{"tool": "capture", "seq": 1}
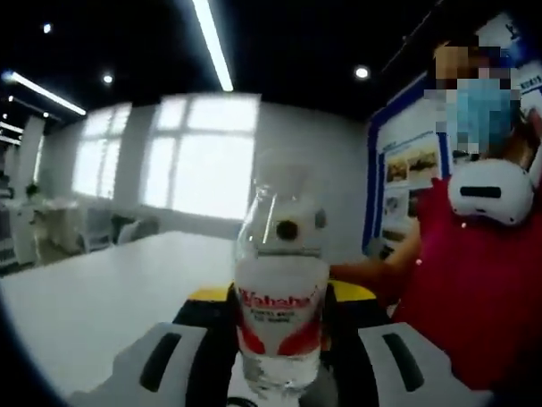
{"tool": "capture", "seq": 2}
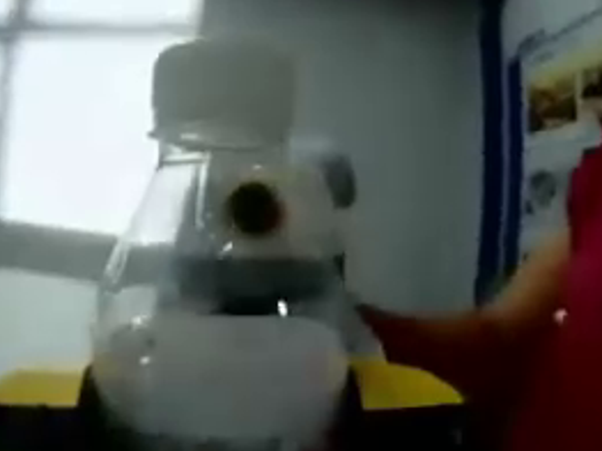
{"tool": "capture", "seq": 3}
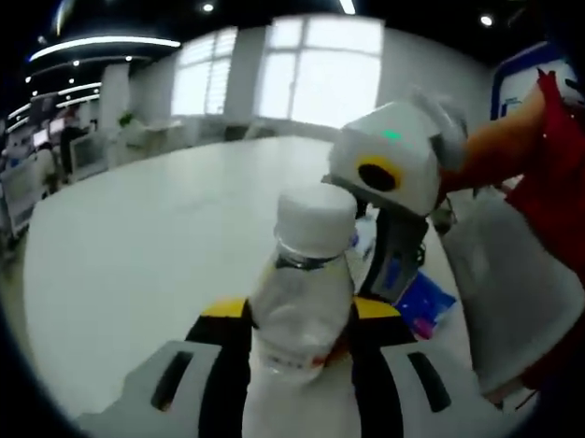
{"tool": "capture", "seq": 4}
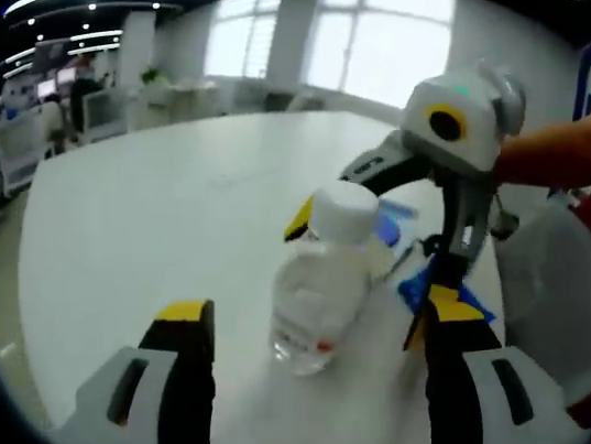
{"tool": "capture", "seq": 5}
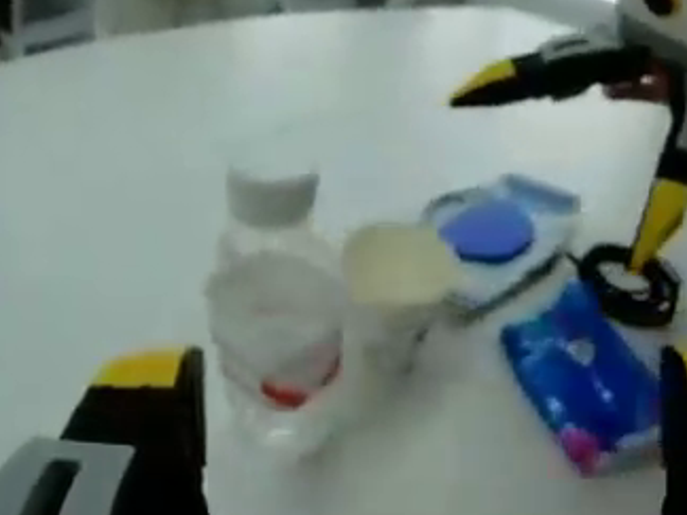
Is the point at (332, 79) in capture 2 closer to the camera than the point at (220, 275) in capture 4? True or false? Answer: False.
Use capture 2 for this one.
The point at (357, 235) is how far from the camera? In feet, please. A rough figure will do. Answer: 8
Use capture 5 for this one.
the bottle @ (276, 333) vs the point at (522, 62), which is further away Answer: point at (522, 62)
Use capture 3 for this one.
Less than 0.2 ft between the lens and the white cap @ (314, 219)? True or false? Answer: False.
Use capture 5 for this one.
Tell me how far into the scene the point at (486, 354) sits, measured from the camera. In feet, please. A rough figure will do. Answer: 1
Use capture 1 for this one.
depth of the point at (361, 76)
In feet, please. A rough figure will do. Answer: 5
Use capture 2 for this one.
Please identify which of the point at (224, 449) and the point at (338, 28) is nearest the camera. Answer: point at (224, 449)
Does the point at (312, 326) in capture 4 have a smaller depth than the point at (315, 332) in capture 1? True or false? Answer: False.
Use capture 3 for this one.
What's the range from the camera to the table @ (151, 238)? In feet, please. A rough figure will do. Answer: 1
